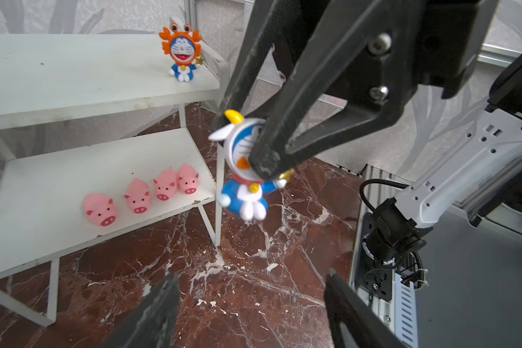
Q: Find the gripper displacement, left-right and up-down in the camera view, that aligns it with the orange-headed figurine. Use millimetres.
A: Left 70 mm, then up 95 mm
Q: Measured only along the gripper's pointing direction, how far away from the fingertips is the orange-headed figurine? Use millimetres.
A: 180 mm
